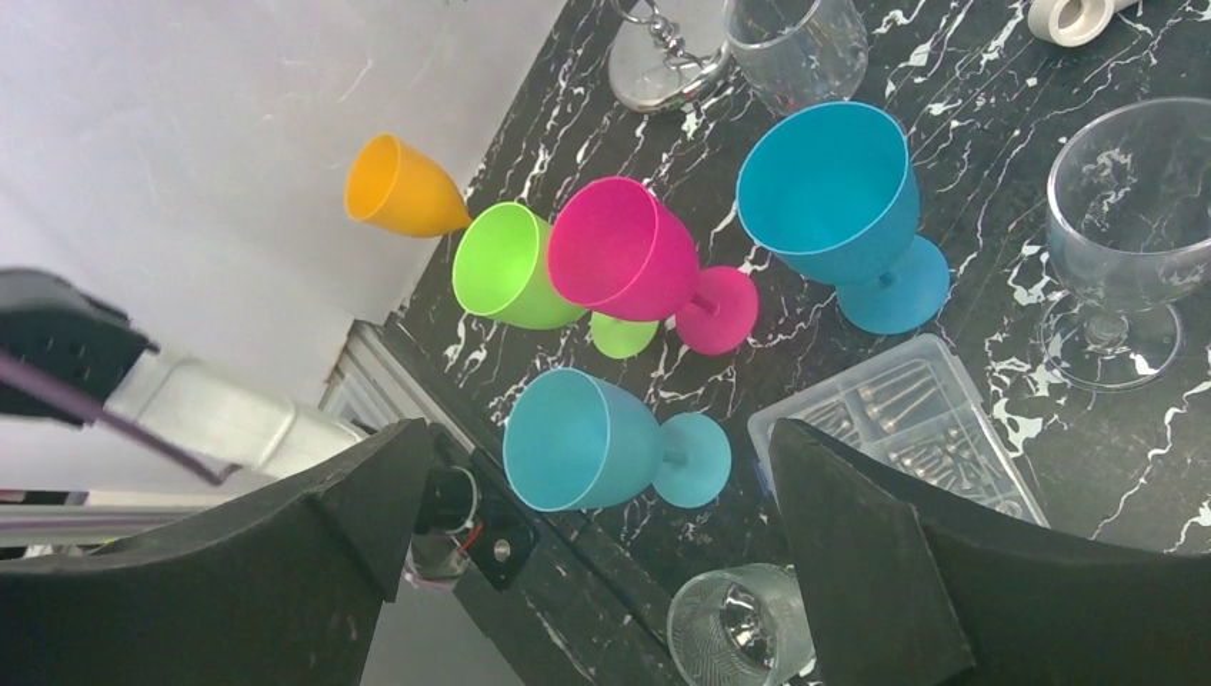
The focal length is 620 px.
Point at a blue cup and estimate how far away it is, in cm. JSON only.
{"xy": [826, 185], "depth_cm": 35.6}
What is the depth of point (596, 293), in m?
0.416
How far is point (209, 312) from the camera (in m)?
0.686
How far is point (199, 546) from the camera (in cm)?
7.1
